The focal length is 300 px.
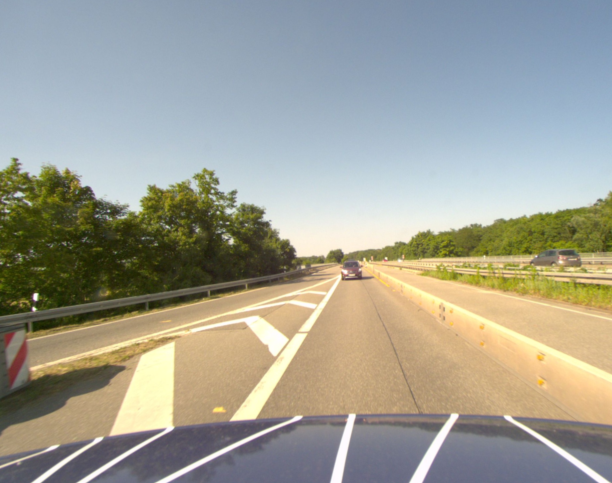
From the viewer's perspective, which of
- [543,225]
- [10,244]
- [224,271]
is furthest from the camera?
[543,225]

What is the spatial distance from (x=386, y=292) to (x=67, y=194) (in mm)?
18290

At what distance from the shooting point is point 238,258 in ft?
94.6

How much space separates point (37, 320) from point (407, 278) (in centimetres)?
2094

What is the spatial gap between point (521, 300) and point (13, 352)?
13115 millimetres

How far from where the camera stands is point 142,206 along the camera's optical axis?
21439 mm

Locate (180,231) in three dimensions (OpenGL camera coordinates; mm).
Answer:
(-8659, 638, -23498)

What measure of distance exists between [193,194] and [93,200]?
18.6 ft

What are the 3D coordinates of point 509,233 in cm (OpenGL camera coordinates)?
(5037, 210, -6832)

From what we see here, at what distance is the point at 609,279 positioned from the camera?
792 cm

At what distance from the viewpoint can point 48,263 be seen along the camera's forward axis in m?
14.1

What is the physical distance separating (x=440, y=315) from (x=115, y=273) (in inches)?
816

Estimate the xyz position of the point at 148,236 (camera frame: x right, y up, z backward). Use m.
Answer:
(-9.65, 0.19, -21.01)

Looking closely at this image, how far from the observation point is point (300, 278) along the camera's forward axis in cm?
3069

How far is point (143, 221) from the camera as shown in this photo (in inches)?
914

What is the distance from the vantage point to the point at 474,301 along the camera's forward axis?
10.5m

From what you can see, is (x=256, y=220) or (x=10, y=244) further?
(x=256, y=220)

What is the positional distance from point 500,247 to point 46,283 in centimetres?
7732

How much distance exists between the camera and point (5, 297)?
15.0 m

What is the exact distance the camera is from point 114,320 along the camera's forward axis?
13.3 metres

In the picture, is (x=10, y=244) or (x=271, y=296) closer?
(x=10, y=244)

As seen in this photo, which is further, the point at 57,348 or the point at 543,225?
the point at 543,225

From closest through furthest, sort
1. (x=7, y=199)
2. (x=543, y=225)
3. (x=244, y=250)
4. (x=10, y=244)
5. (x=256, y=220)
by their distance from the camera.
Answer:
(x=10, y=244) → (x=7, y=199) → (x=256, y=220) → (x=244, y=250) → (x=543, y=225)
